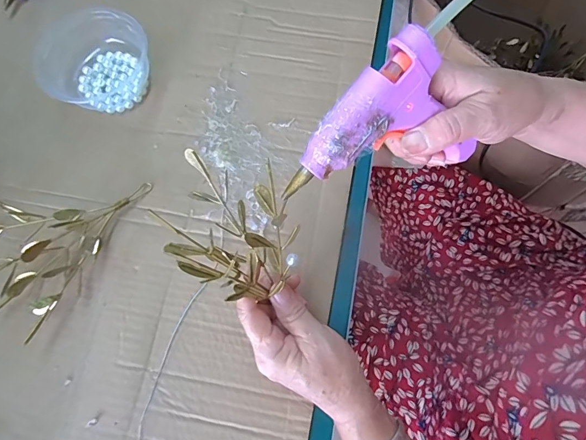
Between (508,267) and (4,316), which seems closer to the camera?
(4,316)

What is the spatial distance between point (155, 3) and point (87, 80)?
0.132m

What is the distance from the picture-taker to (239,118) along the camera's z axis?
16.50 inches

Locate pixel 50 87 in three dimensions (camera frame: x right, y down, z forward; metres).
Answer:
(-0.233, -0.128, 0.388)

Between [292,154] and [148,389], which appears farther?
[292,154]

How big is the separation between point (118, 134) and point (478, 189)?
1.491ft

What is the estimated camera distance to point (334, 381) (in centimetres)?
28.3

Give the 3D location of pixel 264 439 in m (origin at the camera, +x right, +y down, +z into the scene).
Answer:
(-0.023, 0.182, 0.327)

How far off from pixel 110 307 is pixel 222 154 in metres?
0.178

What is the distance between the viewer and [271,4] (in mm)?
464

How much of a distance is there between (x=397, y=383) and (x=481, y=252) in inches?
7.99

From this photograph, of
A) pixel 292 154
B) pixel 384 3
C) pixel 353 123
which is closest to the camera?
pixel 353 123

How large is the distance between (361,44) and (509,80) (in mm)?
233

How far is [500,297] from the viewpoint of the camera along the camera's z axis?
1.437 ft

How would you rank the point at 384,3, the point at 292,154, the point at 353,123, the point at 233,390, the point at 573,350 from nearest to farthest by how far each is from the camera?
the point at 353,123
the point at 573,350
the point at 233,390
the point at 292,154
the point at 384,3

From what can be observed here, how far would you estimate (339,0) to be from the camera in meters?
0.458

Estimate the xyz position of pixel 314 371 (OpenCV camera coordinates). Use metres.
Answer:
(0.016, 0.109, 0.280)

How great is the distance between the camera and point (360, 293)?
48.2 centimetres

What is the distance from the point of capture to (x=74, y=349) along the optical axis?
14.17 inches

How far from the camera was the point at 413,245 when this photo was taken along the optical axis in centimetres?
57.8

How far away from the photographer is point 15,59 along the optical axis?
47.7cm

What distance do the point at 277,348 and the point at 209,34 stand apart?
0.365 meters

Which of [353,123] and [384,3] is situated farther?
[384,3]
